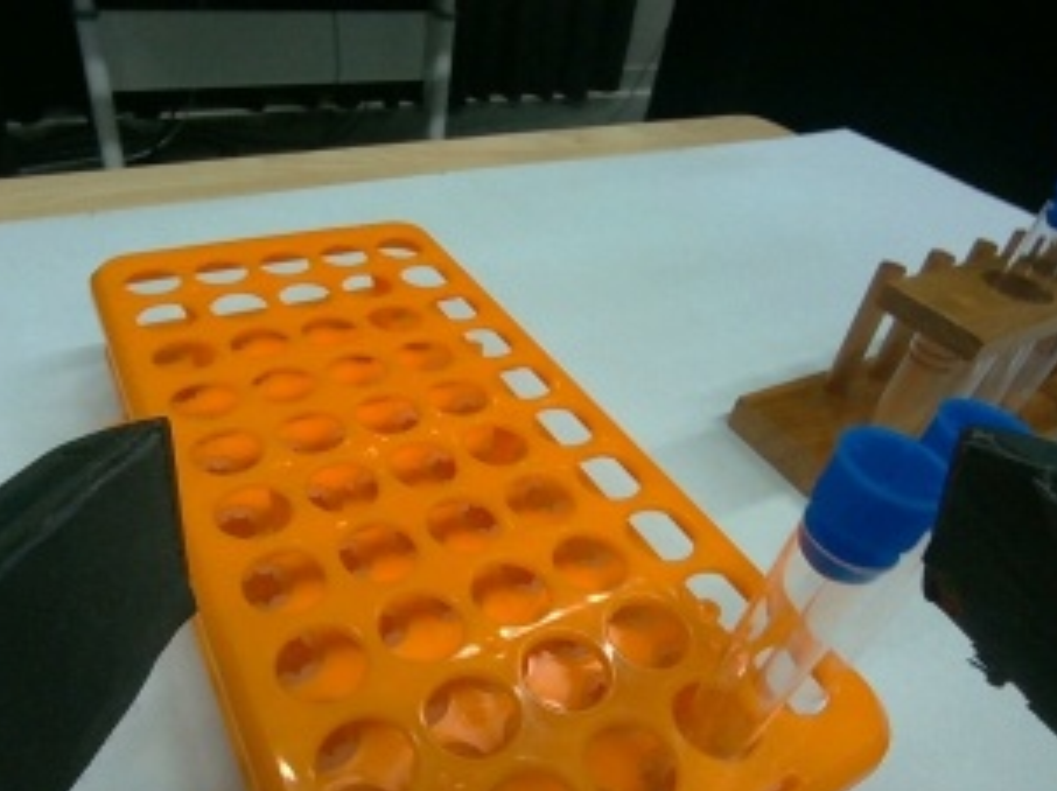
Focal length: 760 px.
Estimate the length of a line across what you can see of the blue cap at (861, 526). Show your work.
Actual span ≈ 2.3 cm
Edge pixels: (835, 579), (905, 438)
Span in the image = sqrt((905 - 835)^2 + (579 - 438)^2) = 157 px
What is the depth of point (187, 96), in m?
2.003
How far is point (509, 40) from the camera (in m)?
2.352
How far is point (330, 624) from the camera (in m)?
0.160
